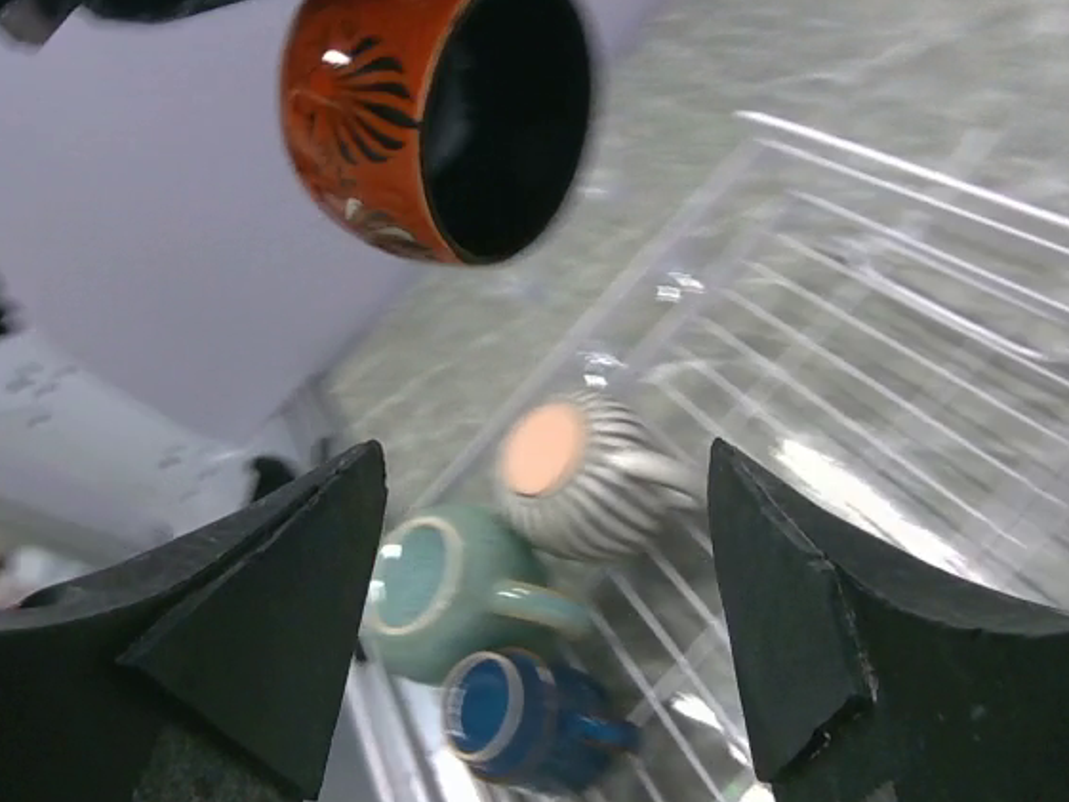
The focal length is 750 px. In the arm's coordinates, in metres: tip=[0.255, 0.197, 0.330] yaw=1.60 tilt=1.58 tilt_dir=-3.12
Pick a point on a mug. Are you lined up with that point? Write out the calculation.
Mug: pixel (412, 180)
Going straight down, the gripper lands at: (950, 766)
Offset right in the picture ≈ -0.008 m
Offset up in the picture ≈ 0.054 m
Picture right, in the arm's axes = (cos(yaw), sin(yaw)) = (cos(1.60), sin(1.60)) = (-0.029, 1.000)
Picture up, in the arm's axes = (-sin(yaw), cos(yaw)) = (-1.000, -0.029)
Move = offset right * picture right + offset up * picture up = -0.008 * (-0.029, 1.000) + 0.054 * (-1.000, -0.029) = (-0.054, -0.010) m
Target = tip + move = (0.255, 0.197) + (-0.054, -0.010) = (0.201, 0.187) m
Distance to move = sqrt((-0.054)^2 + (-0.010)^2) = 0.055 m
Lined up (within 0.02 m)? 0.055 >= 0.02, so no
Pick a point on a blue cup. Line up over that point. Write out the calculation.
Blue cup: pixel (530, 722)
Going straight down, the gripper lands at: (950, 766)
Offset right in the picture ≈ -0.157 m
Offset up in the picture ≈ 0.017 m
Picture right, in the arm's axes = (cos(yaw), sin(yaw)) = (cos(1.60), sin(1.60)) = (-0.029, 1.000)
Picture up, in the arm's axes = (-sin(yaw), cos(yaw)) = (-1.000, -0.029)
Move = offset right * picture right + offset up * picture up = -0.157 * (-0.029, 1.000) + 0.017 * (-1.000, -0.029) = (-0.012, -0.157) m
Target = tip + move = (0.255, 0.197) + (-0.012, -0.157) = (0.243, 0.040) m
Distance to move = sqrt((-0.012)^2 + (-0.157)^2) = 0.157 m
Lined up already (within 0.02 m)? 0.157 >= 0.02, so no
